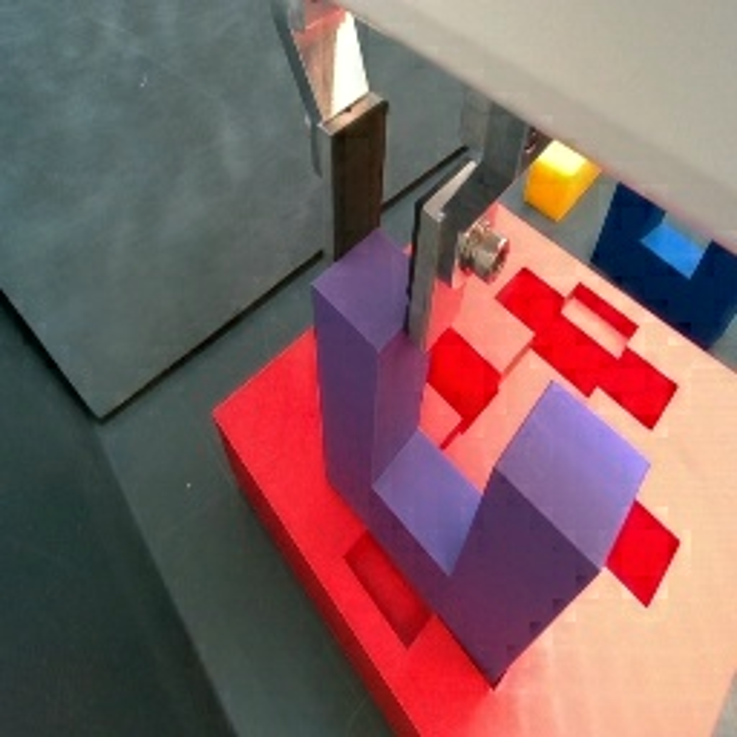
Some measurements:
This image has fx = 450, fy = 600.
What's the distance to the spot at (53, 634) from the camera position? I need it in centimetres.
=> 15.7
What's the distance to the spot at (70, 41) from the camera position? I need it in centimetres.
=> 29.2
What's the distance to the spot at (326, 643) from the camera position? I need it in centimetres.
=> 23.6
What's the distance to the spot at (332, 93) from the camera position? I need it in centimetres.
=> 12.4
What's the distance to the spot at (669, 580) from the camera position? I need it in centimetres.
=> 19.7
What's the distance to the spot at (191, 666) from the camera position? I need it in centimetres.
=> 22.3
